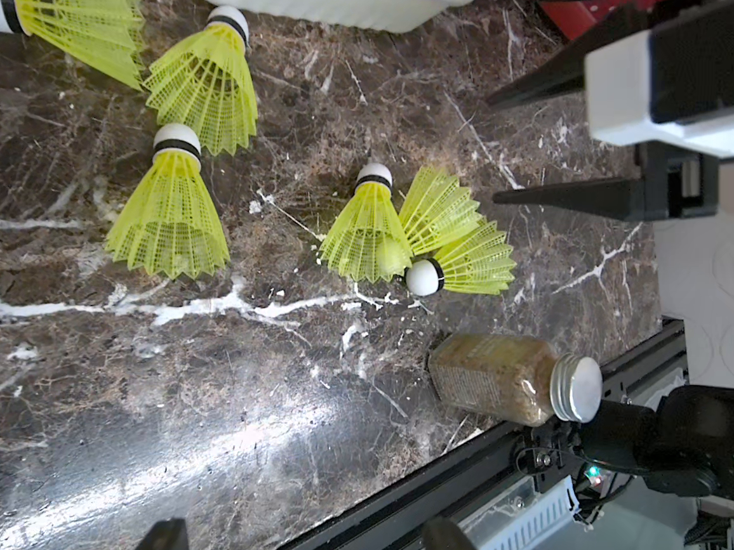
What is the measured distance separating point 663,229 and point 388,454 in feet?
1.970

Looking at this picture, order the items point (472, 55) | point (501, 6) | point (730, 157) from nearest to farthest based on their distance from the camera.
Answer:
point (730, 157) < point (472, 55) < point (501, 6)

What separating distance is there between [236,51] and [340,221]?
0.384 feet

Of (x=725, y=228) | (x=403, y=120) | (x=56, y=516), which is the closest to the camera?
(x=56, y=516)

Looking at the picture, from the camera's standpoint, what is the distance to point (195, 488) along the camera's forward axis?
0.804 feet

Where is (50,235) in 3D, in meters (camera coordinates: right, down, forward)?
(-0.169, -0.020, 0.205)

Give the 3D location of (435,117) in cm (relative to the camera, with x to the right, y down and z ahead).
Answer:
(5.7, -13.1, 40.2)

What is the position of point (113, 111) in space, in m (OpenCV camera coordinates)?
(-0.146, -0.088, 0.230)

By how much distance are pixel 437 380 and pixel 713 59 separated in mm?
268

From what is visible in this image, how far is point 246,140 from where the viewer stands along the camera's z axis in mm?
256

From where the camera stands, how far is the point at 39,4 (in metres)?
0.186

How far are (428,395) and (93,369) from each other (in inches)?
10.45

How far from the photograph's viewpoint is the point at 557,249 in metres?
0.516

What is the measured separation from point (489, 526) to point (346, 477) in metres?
0.175

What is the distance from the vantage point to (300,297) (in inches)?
11.86

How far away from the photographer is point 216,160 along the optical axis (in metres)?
0.268

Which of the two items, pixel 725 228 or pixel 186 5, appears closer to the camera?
pixel 186 5

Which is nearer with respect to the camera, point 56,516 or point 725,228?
point 56,516

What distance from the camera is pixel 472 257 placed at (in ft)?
1.173

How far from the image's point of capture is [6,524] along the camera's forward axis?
0.602 feet

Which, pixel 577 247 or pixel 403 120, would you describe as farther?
pixel 577 247

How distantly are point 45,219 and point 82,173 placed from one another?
0.101 feet

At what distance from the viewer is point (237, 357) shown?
26.8cm
